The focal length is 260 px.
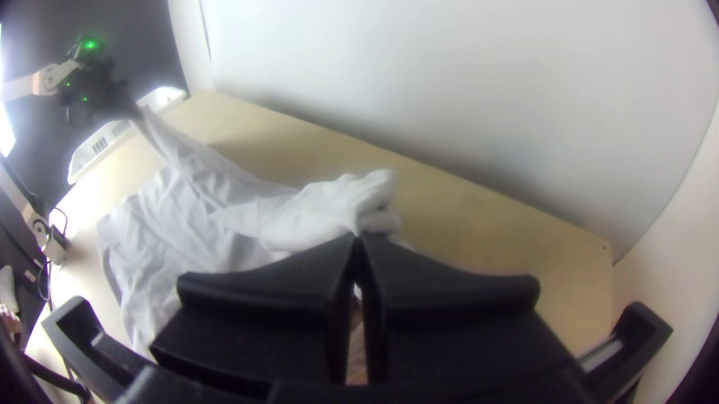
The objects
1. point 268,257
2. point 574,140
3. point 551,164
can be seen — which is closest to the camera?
point 268,257

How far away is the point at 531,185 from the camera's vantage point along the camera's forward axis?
0.548m

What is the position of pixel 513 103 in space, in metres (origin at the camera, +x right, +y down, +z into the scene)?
(0.331, -0.147, 0.471)

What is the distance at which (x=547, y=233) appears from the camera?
32.8 centimetres

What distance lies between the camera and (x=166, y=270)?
27.0 centimetres

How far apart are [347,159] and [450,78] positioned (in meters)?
0.301

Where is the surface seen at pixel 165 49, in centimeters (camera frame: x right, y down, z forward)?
(-129.1, -81.6, 119.6)

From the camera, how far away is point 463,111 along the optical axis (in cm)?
55.8

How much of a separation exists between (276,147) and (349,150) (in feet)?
0.478

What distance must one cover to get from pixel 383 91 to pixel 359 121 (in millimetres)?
141

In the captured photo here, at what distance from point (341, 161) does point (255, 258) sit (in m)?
0.228

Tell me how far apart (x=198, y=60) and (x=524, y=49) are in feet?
5.034

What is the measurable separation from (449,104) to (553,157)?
0.936 feet

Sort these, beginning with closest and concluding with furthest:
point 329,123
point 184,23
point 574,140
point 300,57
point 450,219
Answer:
1. point 450,219
2. point 574,140
3. point 300,57
4. point 329,123
5. point 184,23

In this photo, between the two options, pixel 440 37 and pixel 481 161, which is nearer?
pixel 440 37

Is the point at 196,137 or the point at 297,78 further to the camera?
the point at 297,78

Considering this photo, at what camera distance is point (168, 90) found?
0.825 m

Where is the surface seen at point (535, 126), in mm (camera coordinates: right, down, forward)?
(385, -100, 466)

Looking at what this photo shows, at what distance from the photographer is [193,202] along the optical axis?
380 mm

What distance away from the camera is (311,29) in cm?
64.9

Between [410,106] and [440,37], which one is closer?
[440,37]

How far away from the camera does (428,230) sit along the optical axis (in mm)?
350

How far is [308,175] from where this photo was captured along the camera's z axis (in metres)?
0.434
